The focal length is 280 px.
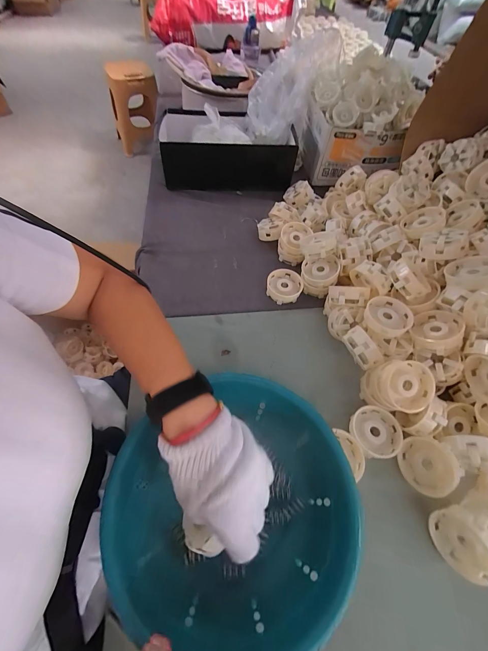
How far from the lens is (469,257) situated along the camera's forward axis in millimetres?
442

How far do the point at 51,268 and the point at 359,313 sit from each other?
0.43m

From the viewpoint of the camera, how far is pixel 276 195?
730mm

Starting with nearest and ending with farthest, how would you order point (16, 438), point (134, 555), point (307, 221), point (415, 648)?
point (16, 438) < point (134, 555) < point (415, 648) < point (307, 221)

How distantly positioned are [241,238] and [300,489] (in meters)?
0.49

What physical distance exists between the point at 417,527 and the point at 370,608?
0.365 ft

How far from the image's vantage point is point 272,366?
48.5 cm

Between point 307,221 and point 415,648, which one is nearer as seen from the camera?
point 415,648

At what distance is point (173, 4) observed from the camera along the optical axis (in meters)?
1.40

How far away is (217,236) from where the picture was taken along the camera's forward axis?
62.7 centimetres

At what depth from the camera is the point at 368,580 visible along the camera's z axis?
1.240ft

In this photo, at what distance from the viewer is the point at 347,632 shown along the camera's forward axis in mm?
352

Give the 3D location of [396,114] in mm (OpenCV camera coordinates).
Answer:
(337, -469, 616)

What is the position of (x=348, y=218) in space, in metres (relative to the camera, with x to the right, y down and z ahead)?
(0.229, -0.240, 0.621)

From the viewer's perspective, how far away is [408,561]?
0.38m

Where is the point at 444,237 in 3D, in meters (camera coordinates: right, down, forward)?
(0.319, -0.143, 0.455)

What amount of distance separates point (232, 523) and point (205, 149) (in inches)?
28.54

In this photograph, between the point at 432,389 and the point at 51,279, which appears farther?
the point at 432,389

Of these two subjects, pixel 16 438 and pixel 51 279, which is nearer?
pixel 16 438

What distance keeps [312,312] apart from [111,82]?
8.027 ft

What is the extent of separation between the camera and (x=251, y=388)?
0.38 m

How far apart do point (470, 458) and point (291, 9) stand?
229.7 cm

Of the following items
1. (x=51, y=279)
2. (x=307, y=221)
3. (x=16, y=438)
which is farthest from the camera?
(x=307, y=221)
